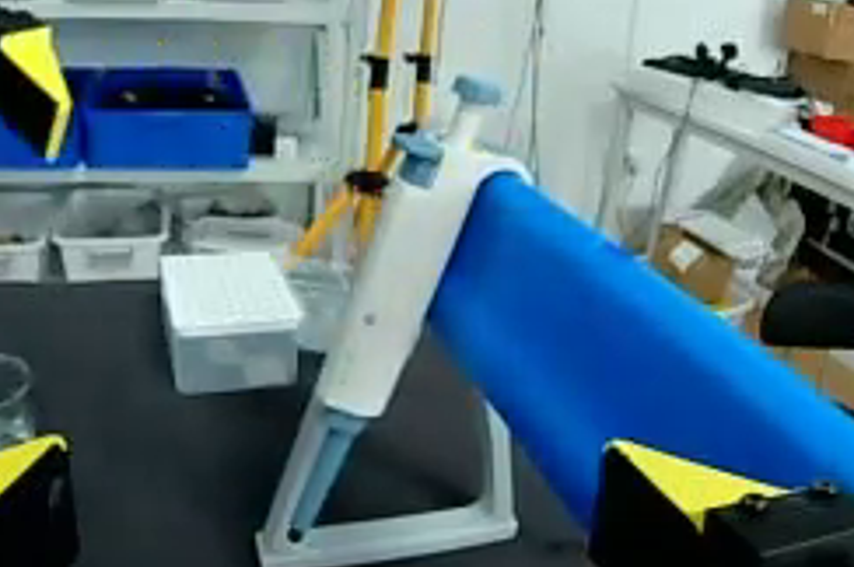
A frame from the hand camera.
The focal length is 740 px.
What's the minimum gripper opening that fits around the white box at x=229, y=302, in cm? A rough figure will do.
10 cm

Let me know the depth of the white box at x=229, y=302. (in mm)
594 mm

